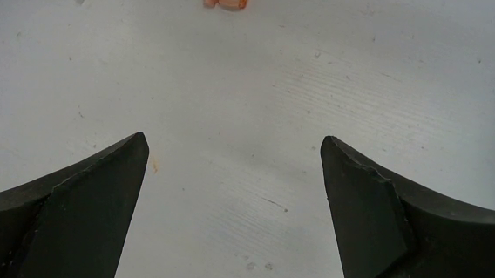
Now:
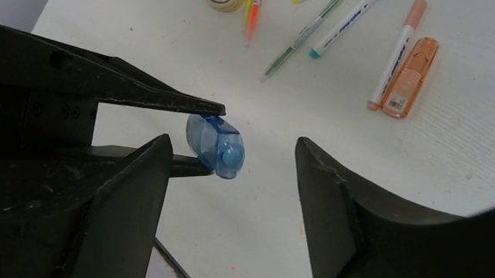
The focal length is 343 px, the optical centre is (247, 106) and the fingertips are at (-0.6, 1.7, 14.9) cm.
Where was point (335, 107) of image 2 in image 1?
[168, 14]
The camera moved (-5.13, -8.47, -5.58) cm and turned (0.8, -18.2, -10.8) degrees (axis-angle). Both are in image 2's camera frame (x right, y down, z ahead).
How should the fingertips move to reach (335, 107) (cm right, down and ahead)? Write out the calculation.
Match in image 1: (168, 14)
Lens distortion: small
Corrected for the turn = (168, 14) rotated by (-0.8, 18.2, 10.8) degrees = (296, 18)
Parallax in y = 18 − 107 = -89 px
Pixels from centre = 18 − 106 = -88 px
Depth = (focal length × move down − pixels from centre × move ahead) / parallax = (343 × (-8.47) − (-88) × (-5.58)) / (-89) = (-2905.21 − 491.04) / (-89) = -3396.25 / (-89) = 38.2 cm
Right of the camera = (x − centre x) × depth / focal length = (335 − 247) × 38.2 / 343 = 9.8 cm
Down from the camera = (y − centre y) × depth / focal length = (107 − 106) × 38.2 / 343 = 0.1 cm
From the fingertips = (right, down, depth) − fingertips = (9.8, 0.1, 38.2) − (-0.6, 1.7, 14.9) = (10.4, -1.6, 23.3) cm
Would closing now pinch that exact spot? no
